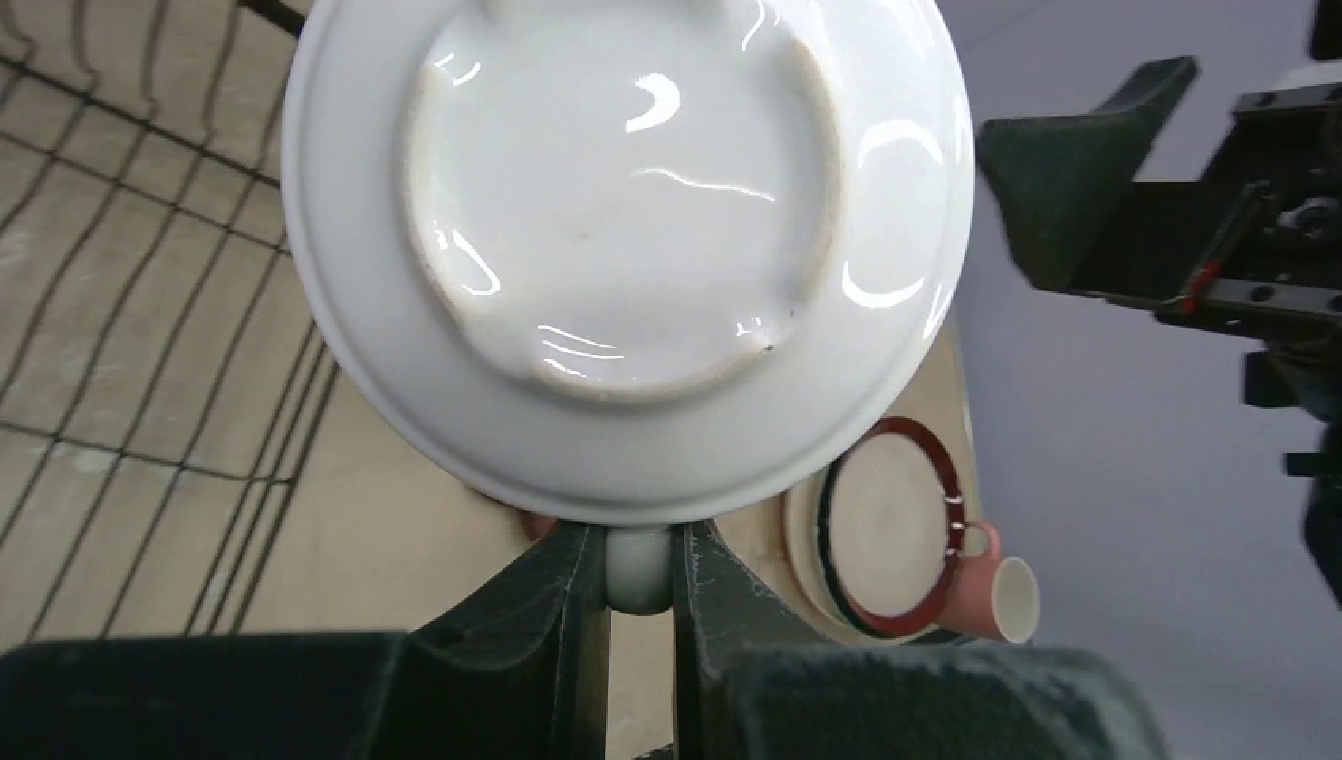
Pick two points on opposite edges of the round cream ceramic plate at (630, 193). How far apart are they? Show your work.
Real size ~ 10.0 cm
Edges: (298, 262), (961, 262)
Size in pixels = 961 - 298 = 663 px
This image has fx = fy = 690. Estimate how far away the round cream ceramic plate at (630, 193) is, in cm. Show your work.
Depth = focal length * real size / size in pixels = 690 * 10.0 / 663 = 10.4 cm
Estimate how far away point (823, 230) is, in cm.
9.7
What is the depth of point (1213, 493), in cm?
68.4
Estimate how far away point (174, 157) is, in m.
0.40
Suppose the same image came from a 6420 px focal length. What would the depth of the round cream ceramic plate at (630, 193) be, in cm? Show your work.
Depth = focal length * real size / size in pixels = 6420 * 10.0 / 663 = 96.8 cm
